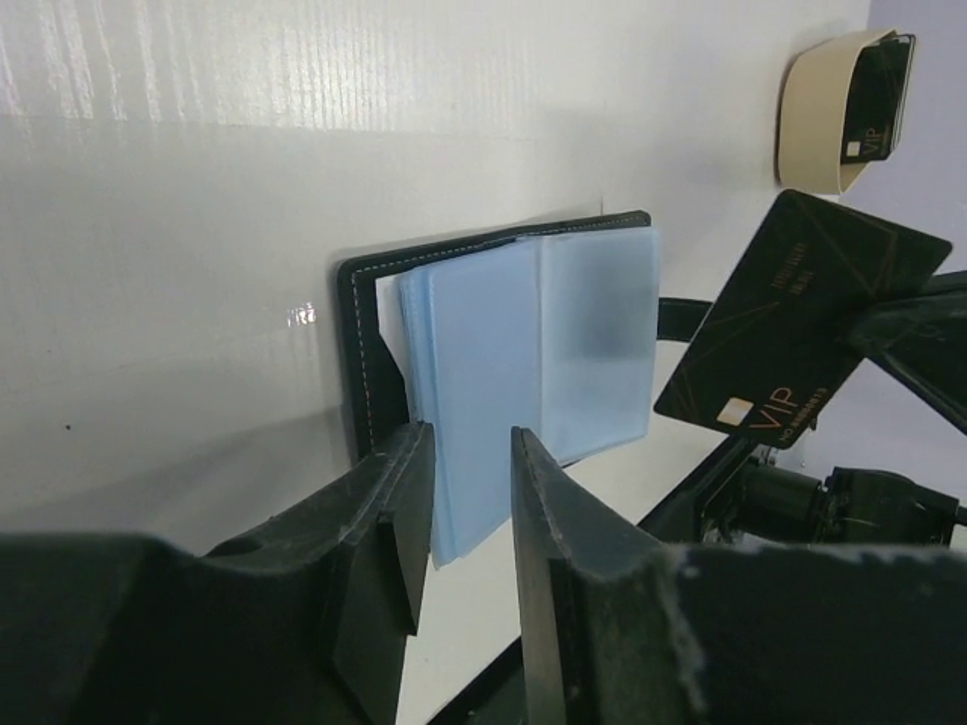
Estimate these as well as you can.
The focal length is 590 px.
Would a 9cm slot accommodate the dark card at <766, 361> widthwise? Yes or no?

Yes.

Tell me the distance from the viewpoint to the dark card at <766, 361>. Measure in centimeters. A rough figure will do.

20

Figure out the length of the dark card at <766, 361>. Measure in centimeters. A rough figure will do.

9

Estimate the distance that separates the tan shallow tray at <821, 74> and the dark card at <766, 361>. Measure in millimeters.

314

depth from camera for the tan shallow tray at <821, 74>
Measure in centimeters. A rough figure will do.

40

